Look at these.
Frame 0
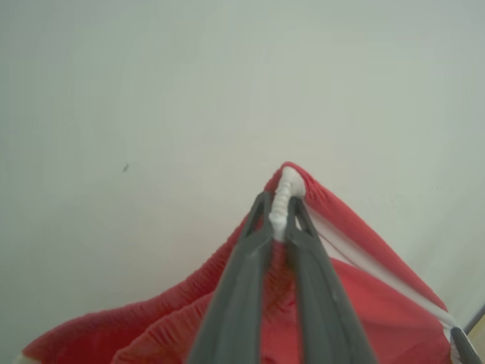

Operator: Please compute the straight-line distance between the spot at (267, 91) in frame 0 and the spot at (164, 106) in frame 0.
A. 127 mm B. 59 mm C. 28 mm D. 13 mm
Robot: A
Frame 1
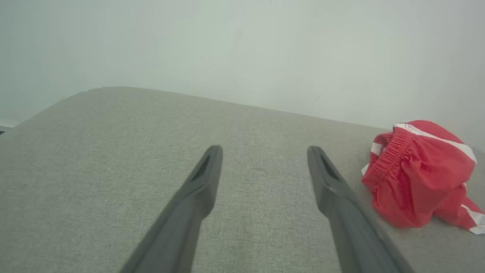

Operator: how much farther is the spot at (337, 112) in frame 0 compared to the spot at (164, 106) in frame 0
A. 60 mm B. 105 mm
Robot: B
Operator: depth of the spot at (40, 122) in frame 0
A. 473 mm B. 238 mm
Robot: B
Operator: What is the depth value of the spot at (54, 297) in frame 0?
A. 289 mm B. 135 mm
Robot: A
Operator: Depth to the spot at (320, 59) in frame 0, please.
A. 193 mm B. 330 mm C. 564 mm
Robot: B
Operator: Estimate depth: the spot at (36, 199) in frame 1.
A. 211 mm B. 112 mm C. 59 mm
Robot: A
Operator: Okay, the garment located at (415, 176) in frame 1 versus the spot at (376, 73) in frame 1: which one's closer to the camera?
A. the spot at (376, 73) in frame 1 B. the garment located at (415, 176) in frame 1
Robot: B
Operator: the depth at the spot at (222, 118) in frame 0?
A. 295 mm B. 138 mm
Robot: A
